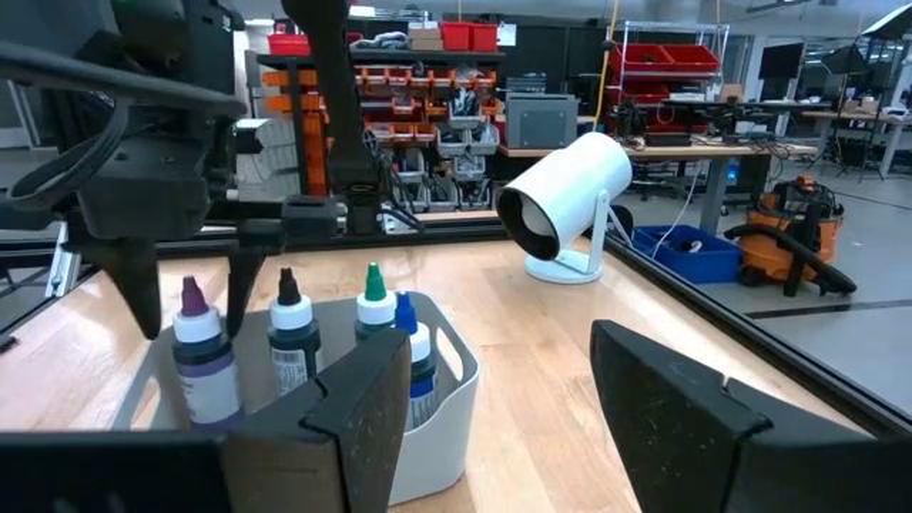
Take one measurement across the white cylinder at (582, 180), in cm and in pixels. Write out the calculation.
Real size ≈ 14.4 cm
Opposite edges: (531, 219), (624, 149)
Size in the image = √((624 - 531)² + (219 - 149)²) = 116 px
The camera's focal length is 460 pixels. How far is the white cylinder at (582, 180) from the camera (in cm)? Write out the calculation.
Distance from the camera = focal length · real size / size in the image = 460 · 14.4 / 116 = 57.1 cm
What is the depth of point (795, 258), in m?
2.380
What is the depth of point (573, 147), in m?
0.585
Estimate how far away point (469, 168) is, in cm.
227.4
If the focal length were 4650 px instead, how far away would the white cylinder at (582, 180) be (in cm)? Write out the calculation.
Distance from the camera = focal length · real size / size in the image = 4650 · 14.4 / 116 = 577.2 cm
